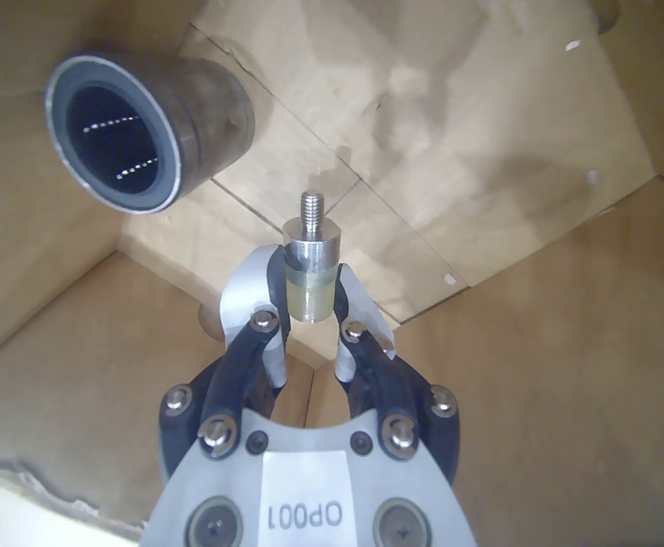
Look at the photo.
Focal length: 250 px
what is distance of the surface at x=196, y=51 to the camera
The depth is 11.3cm.
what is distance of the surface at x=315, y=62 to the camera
The depth is 11.1cm.
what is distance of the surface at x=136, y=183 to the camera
The depth is 9.3cm.
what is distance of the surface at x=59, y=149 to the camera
The depth is 8.2cm.
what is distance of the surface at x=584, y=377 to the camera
The depth is 10.1cm.
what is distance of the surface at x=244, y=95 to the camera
The depth is 12.1cm.
